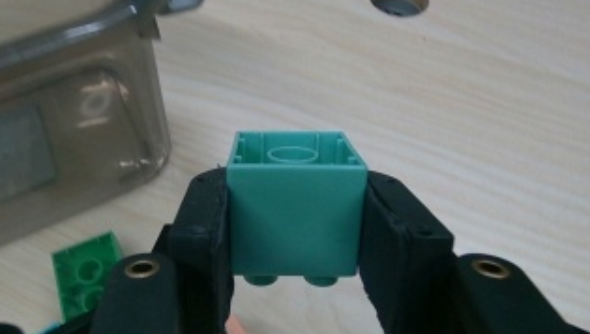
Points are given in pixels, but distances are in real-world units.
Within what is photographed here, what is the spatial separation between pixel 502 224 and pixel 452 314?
199 mm

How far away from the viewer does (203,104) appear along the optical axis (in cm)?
28.1

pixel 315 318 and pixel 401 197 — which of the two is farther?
pixel 315 318

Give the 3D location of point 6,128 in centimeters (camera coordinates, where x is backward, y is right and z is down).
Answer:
(-15.5, -11.7, -1.6)

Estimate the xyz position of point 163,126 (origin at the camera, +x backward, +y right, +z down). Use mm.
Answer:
(-220, -73, -22)

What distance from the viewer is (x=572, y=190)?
0.264 m

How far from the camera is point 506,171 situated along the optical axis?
268mm

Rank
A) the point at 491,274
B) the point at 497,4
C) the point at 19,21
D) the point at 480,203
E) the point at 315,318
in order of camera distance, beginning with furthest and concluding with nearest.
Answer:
the point at 497,4 > the point at 19,21 > the point at 480,203 > the point at 315,318 > the point at 491,274

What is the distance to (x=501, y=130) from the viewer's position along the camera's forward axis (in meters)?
0.286

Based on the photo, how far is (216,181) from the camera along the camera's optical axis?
0.093 metres

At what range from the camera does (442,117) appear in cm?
28.8

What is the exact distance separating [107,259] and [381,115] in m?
0.195

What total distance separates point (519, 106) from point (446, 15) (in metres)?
0.100

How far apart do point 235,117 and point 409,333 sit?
21.8 cm

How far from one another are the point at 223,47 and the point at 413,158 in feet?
0.532

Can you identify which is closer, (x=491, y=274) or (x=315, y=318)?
(x=491, y=274)

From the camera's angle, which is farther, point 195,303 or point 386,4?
point 386,4

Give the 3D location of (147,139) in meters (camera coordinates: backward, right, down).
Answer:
(-0.210, -0.079, -0.014)

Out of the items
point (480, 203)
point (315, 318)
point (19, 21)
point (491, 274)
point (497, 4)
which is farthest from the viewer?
point (497, 4)

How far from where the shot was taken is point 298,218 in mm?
93

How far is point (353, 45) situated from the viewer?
0.321 meters

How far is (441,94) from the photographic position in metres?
0.300
